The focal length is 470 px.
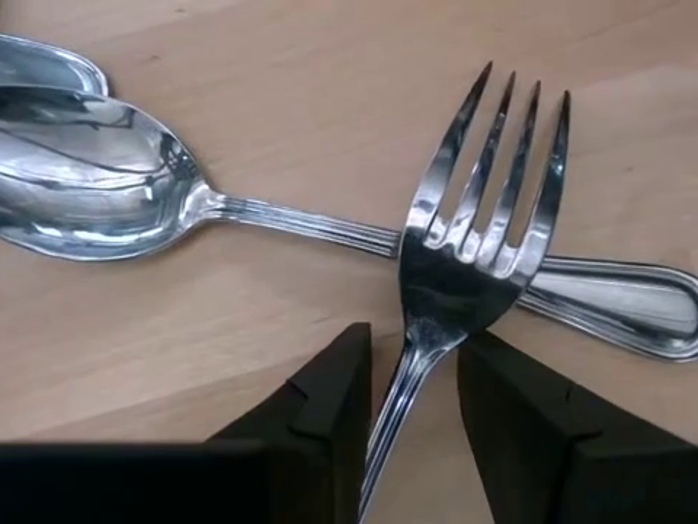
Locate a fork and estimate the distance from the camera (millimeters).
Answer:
(468, 216), 101 millimeters

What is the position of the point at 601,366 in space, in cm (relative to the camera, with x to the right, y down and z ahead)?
(5.7, 2.3, 10.3)

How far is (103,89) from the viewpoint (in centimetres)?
12.2

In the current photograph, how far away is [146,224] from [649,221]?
0.118 m

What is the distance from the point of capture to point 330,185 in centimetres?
11.5

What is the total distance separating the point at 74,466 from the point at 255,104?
102mm

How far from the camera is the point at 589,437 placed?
0.056 metres

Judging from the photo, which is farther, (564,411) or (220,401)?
(220,401)

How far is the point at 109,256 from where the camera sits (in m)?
0.112

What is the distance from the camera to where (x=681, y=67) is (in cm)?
11.1

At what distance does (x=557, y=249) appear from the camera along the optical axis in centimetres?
10.7

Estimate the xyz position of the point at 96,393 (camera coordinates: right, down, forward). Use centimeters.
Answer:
(-5.9, 3.1, 11.3)

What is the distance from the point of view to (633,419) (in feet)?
0.193

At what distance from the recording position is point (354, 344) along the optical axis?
8.6 centimetres

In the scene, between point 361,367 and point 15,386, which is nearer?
point 361,367

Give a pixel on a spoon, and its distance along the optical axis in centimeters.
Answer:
(74, 168), 11.4 centimeters

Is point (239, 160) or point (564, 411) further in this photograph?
point (239, 160)

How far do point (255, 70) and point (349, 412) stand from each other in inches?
3.65

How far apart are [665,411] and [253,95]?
122mm
